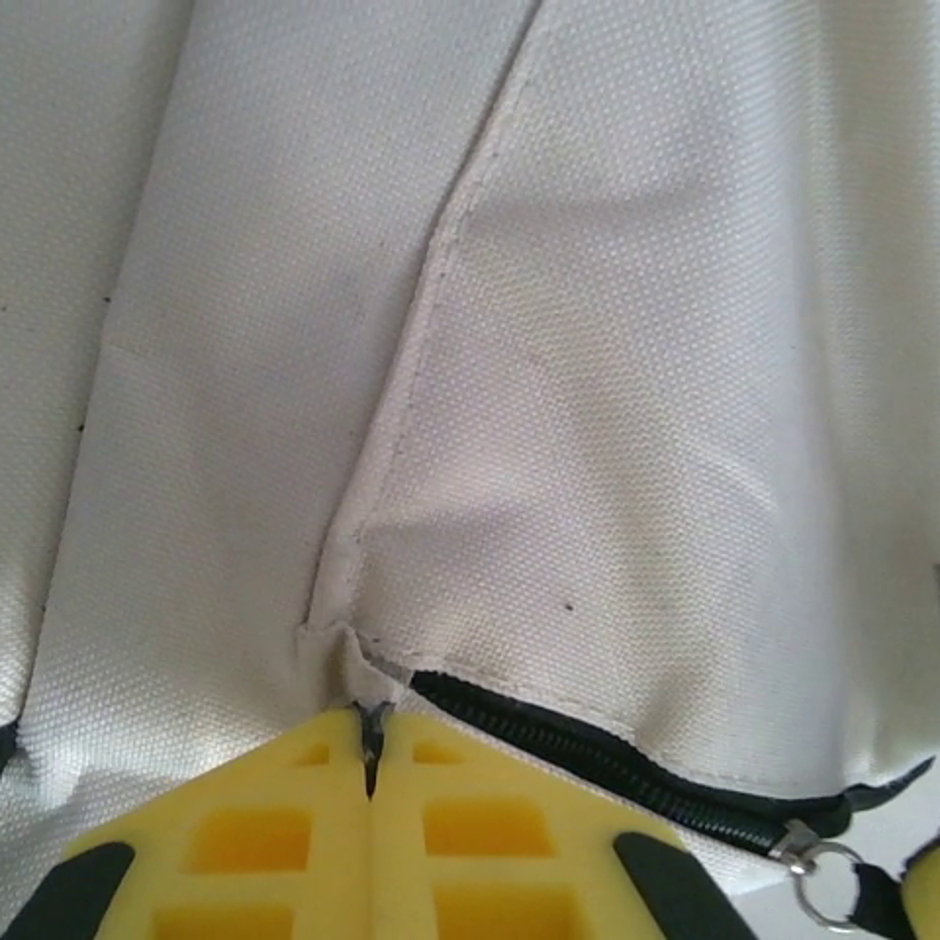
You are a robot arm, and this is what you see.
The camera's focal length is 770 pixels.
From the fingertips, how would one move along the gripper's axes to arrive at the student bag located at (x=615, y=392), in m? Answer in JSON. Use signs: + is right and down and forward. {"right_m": 0.036, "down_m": -0.033, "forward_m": 0.039}
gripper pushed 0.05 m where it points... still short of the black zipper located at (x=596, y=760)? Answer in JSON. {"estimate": false}
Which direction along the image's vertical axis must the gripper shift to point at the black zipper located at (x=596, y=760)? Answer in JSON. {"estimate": "down"}
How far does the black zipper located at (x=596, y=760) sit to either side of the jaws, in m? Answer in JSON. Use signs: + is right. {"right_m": 0.037}
